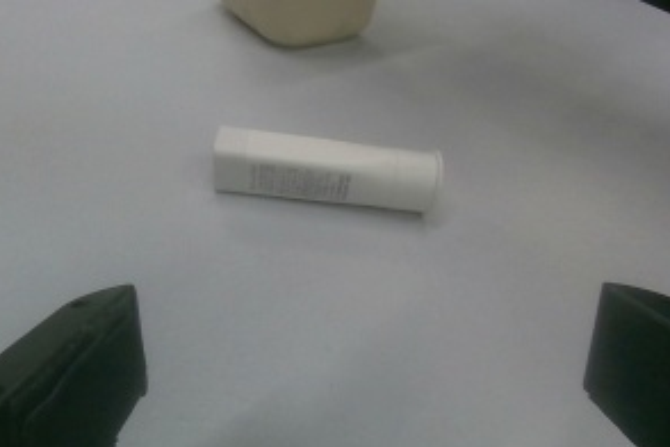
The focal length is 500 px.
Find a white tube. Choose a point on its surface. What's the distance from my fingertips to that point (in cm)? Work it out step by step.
Where the fingertips would meet: at (359, 306), depth ~ 11.4 cm
White tube: at (267, 165), depth ~ 18.9 cm
Forward = object depth - fingertip depth = 18.9 - 11.4 = 7.5 cm
Right of the fingertips ~ -2.8 cm
Down from the fingertips ~ -4.9 cm
Total distance = sqrt(forward**2 + right**2 + down**2) = sqrt(7.5**2 + (-2.8)**2 + (-4.9)**2) = 9.4 cm
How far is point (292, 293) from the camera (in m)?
0.17
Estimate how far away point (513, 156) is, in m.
0.26
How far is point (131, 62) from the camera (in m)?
0.25
